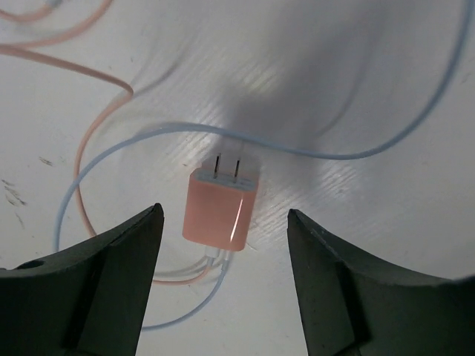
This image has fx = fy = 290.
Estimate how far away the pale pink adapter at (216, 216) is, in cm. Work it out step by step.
Real span ≈ 4.7 cm
Edges: (210, 246), (225, 172)
Span in pixels = √((225 - 210)² + (246 - 172)²) = 76 px
Depth = focal length · real span / span in pixels = 290 · 4.7 / 76 = 17.9 cm
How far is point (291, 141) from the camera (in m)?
0.179
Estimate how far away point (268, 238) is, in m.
0.206
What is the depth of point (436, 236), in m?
0.186
